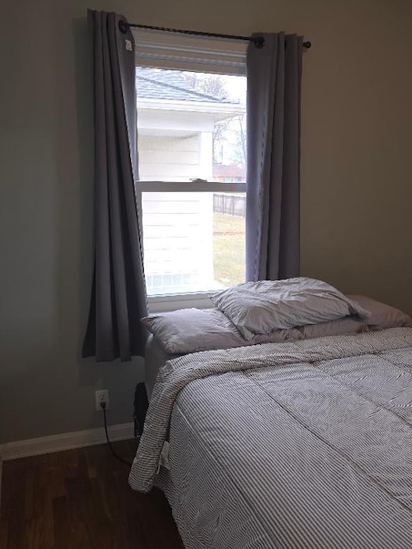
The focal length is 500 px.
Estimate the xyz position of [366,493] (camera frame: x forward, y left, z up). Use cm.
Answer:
(117, -39, -53)

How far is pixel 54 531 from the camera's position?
80.6 inches

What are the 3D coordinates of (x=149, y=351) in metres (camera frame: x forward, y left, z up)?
(2.40, 0.27, -0.37)

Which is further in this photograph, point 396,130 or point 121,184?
point 396,130

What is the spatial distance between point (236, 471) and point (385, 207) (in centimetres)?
227

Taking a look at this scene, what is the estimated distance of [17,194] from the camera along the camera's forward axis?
245cm

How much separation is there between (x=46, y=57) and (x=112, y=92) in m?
0.33

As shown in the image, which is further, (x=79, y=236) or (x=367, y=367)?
(x=79, y=236)

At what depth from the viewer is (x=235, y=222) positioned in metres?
2.89

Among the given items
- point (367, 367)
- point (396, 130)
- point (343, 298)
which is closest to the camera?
point (367, 367)

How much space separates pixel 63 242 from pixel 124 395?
0.89m

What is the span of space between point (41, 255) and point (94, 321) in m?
0.41

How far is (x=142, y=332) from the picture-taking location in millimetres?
2646

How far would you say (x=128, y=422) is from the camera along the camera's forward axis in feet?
9.20

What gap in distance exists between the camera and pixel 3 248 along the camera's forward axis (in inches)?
96.8

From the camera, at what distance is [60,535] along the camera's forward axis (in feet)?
6.63

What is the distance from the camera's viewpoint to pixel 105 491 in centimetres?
231

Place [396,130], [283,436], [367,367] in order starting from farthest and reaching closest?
[396,130]
[367,367]
[283,436]

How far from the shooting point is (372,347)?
6.99ft

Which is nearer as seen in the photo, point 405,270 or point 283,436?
point 283,436

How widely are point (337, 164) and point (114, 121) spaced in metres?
1.32

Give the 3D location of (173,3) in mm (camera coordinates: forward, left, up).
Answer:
(2541, 155, 1315)

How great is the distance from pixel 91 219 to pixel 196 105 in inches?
32.7
